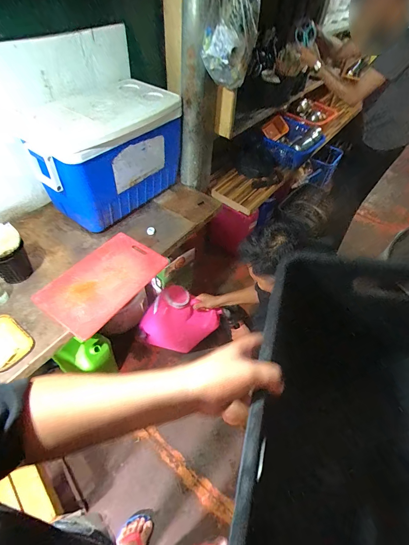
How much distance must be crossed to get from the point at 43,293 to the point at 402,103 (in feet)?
6.043

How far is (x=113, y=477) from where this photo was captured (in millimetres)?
1268

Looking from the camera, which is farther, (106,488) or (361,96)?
(361,96)

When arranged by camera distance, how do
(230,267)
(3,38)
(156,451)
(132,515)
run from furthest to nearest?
(230,267) → (156,451) → (132,515) → (3,38)

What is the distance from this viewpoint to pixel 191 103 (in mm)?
1230

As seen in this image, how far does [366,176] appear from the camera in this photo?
181.4cm

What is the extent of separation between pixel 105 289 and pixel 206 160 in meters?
0.884

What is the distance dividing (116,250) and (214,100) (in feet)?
2.585

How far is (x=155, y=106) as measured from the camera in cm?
111.0

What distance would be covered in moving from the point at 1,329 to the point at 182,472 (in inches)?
38.84

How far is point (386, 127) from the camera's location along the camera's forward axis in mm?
1529

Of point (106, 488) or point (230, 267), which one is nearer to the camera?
point (106, 488)

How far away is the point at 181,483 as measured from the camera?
127.5cm

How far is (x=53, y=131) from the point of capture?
95.6 cm

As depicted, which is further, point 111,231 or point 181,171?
point 181,171

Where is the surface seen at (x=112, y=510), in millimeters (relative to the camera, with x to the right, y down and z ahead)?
(-379, 984, 1189)

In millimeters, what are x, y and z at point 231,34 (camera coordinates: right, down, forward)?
(96, -847, 1025)

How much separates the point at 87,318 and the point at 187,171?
0.892m

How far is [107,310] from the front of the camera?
98.8cm

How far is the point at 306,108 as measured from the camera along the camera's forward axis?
6.981 feet

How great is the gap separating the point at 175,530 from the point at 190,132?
1.715 m

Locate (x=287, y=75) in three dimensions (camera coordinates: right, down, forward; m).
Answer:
(0.481, -1.135, 1.662)

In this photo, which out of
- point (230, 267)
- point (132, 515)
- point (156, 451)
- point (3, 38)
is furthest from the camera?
point (230, 267)
